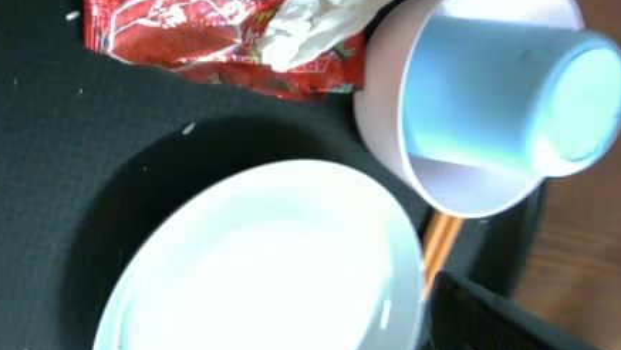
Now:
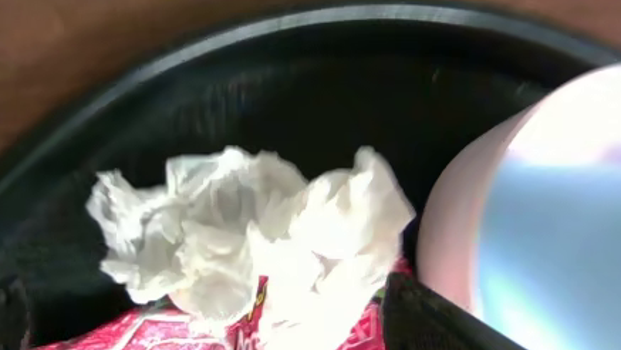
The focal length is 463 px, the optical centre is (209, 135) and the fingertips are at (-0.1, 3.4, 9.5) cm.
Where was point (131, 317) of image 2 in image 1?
out of view
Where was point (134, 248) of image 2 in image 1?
out of view
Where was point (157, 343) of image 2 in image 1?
out of view
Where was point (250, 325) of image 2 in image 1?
[258, 26]
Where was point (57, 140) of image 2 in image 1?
out of view
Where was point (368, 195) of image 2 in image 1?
out of view
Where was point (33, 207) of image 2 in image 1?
out of view
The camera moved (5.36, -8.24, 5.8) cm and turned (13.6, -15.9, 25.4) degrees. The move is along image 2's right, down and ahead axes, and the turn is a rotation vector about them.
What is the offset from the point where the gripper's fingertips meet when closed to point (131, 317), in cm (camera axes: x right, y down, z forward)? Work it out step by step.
Match in image 1: out of view, so can't triangulate
Estimated depth ≈ 14.1 cm
Right of the camera = (x - centre x) · depth / focal length = (131 - 209) · 14.1 / 463 = -2.4 cm
Down from the camera = (y - centre y) · depth / focal length = (317 - 135) · 14.1 / 463 = 5.5 cm
Offset = (right, down, depth) - fingertips = (-2.4, 5.5, 14.1) - (-0.1, 3.4, 9.5) = (-2.3, 2.1, 4.6) cm
Between the fingers? no
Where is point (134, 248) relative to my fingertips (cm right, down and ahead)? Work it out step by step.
Match in image 1: out of view, so can't triangulate
Estimated depth ≈ 14.9 cm
Right of the camera = (x - centre x) · depth / focal length = (134 - 209) · 14.9 / 463 = -2.4 cm
Down from the camera = (y - centre y) · depth / focal length = (248 - 135) · 14.9 / 463 = 3.6 cm
Offset = (right, down, depth) - fingertips = (-2.4, 3.6, 14.9) - (-0.1, 3.4, 9.5) = (-2.3, 0.2, 5.4) cm
Between the fingers? no
